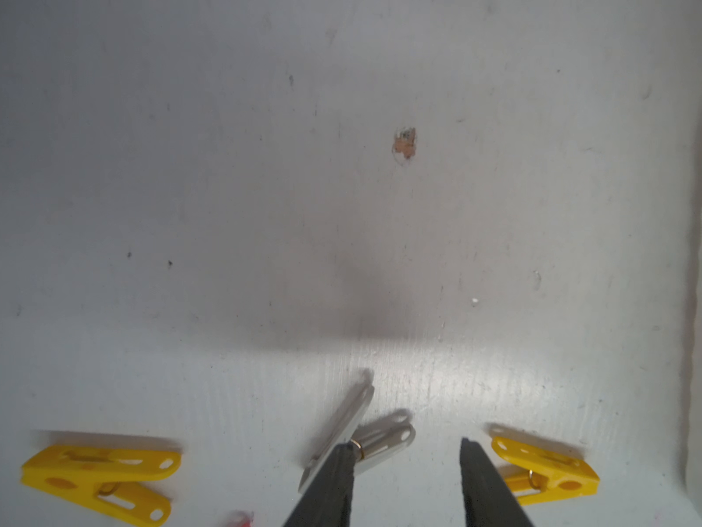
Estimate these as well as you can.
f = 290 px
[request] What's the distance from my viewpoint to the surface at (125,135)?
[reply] 11.5 centimeters
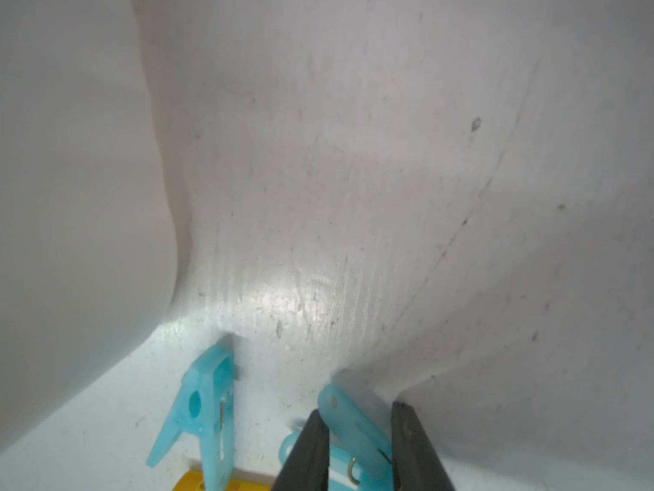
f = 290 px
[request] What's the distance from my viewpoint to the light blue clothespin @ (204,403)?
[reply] 9.1 centimeters
